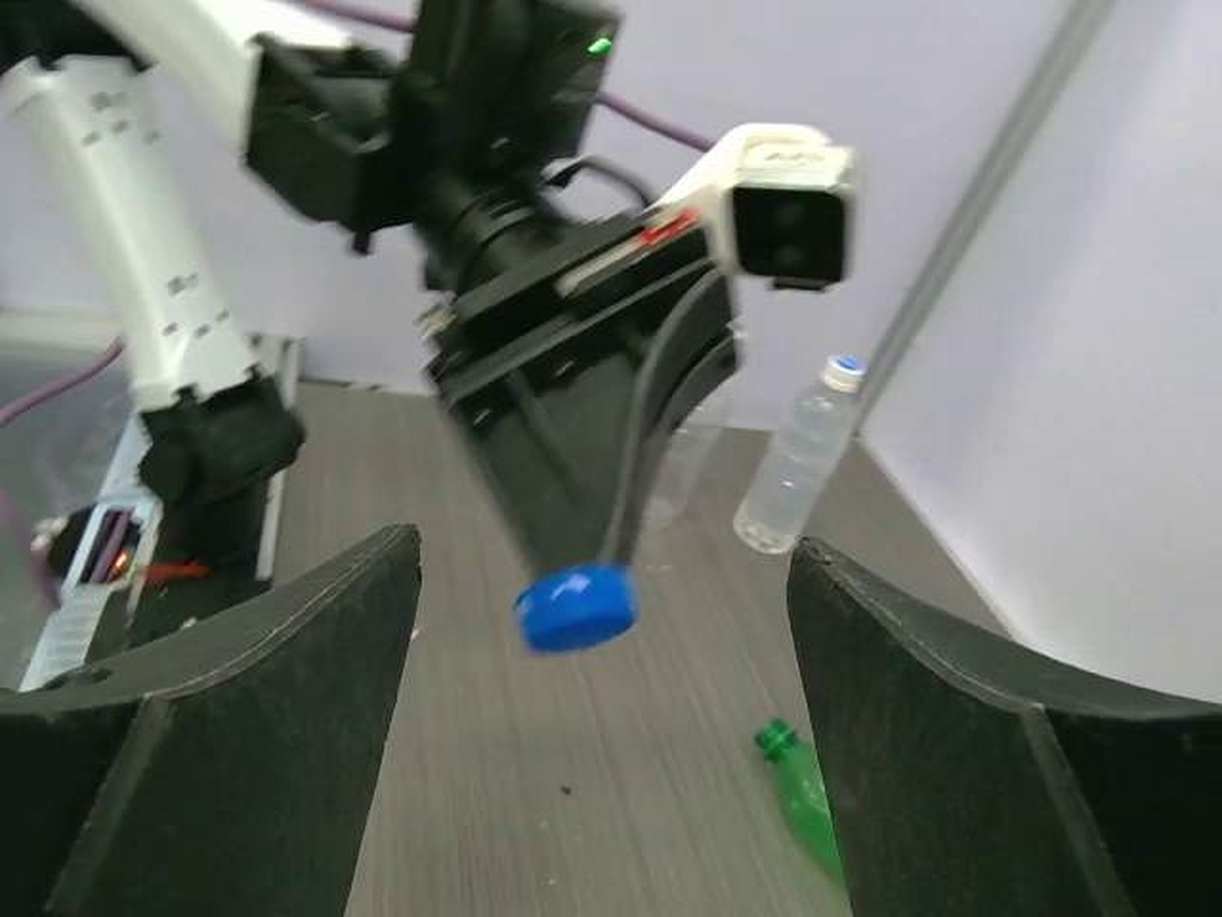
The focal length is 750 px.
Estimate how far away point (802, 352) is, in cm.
97.1
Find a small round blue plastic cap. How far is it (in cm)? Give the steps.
Pixel: (579, 606)
Edges: (520, 621), (634, 596)
Apparent span = √((634 - 520)² + (621 - 596)²) = 117 px
Actual span ≈ 2.9 cm
Distance = focal length · actual span / apparent span = 750 · 2.9 / 117 = 18.6 cm
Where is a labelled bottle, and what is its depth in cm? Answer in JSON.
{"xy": [690, 449], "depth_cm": 75.3}
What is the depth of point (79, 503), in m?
0.554
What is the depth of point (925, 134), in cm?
81.6
